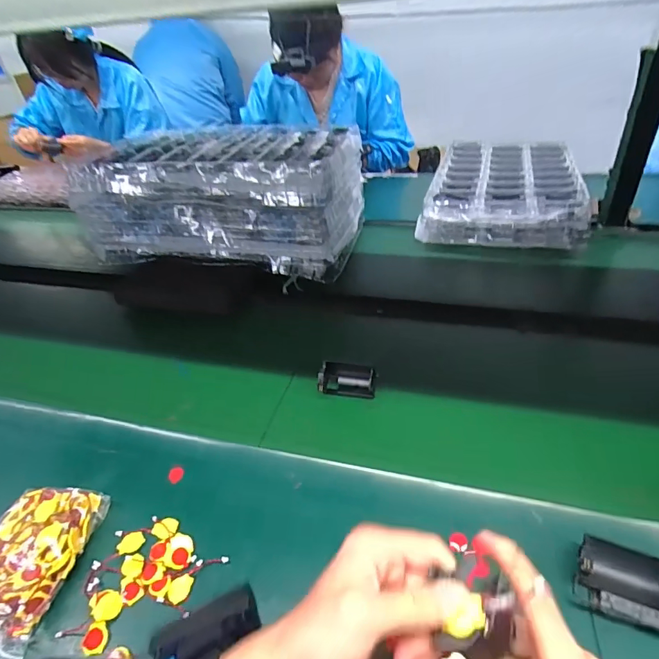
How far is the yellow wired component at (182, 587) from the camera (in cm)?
39.6
